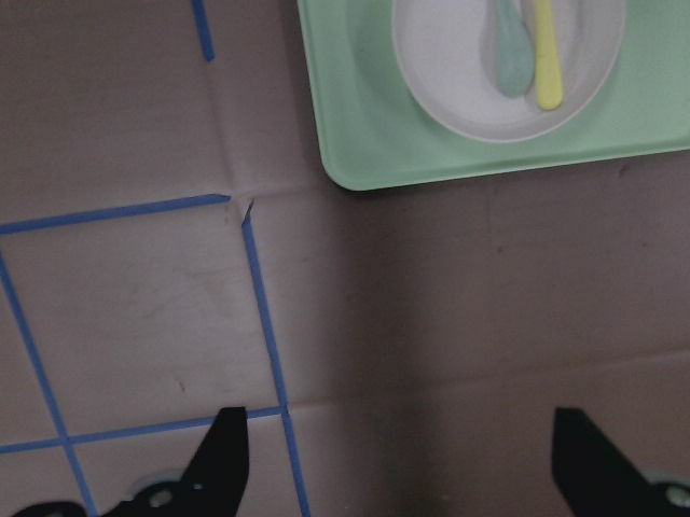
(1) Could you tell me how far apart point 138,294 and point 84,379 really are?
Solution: The actual distance between point 138,294 and point 84,379 is close to 0.110 meters.
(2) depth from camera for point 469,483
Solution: The camera sees point 469,483 at a depth of 0.544 meters.
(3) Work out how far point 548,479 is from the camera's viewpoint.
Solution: Point 548,479 is at a depth of 0.546 meters.
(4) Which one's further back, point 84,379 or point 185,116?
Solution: Between point 84,379 and point 185,116, the more distant from the lens is point 84,379.
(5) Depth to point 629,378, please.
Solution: Point 629,378 has a depth from the camera of 0.512 meters.
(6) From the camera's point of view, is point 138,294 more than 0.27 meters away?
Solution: yes
